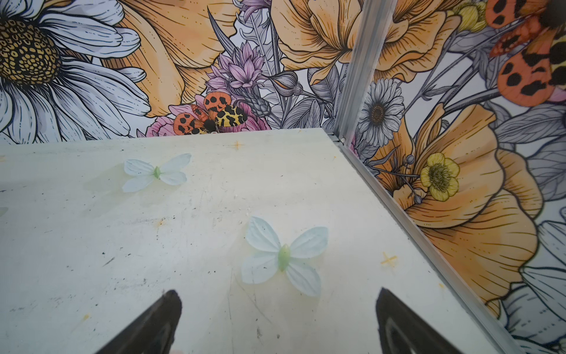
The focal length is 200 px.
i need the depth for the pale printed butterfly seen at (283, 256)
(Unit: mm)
~231mm
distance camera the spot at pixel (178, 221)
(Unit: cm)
~25.7cm
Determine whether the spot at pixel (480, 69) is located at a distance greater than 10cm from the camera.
yes
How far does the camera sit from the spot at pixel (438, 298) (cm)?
~20.9cm
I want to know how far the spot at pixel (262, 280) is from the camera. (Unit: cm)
~21.0cm
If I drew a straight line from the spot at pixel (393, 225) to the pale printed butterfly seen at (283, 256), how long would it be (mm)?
~163mm
